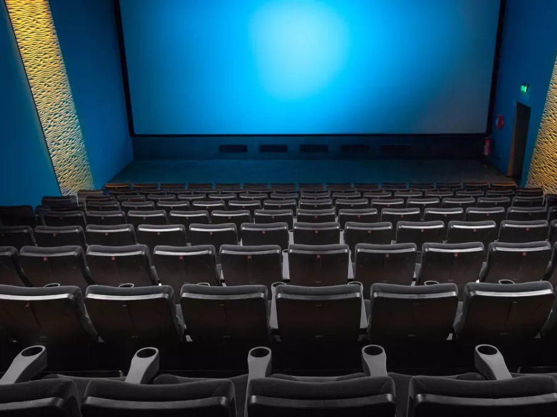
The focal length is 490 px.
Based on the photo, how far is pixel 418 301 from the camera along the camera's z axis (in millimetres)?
2579

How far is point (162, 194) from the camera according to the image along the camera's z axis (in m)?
8.53

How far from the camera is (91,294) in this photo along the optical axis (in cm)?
273

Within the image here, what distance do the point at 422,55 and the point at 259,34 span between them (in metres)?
3.96

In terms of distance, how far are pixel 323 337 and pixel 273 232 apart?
6.32 ft

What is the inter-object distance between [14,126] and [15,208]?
2.03 m

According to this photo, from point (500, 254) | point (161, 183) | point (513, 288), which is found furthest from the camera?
point (161, 183)

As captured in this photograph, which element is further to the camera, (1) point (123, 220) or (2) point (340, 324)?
(1) point (123, 220)

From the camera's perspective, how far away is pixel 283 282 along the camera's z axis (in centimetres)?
388

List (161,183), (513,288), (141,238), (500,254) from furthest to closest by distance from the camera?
(161,183)
(141,238)
(500,254)
(513,288)

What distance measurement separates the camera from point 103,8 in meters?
11.3

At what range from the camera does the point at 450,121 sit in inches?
480

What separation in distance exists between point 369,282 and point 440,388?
2.26 meters

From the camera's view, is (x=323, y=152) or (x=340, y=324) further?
(x=323, y=152)

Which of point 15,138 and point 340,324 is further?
point 15,138

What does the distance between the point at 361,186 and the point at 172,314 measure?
7.71 meters

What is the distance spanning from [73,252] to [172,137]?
31.1 ft

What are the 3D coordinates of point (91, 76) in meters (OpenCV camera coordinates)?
(-3.92, -2.80, 10.60)

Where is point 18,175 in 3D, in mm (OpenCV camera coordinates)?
(-4277, -551, 8358)

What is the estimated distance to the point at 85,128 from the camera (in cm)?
1022

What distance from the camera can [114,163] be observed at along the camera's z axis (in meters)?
11.9

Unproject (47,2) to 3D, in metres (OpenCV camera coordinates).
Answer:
(-3.99, -3.58, 8.75)

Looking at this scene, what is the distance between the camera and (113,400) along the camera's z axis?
159 cm
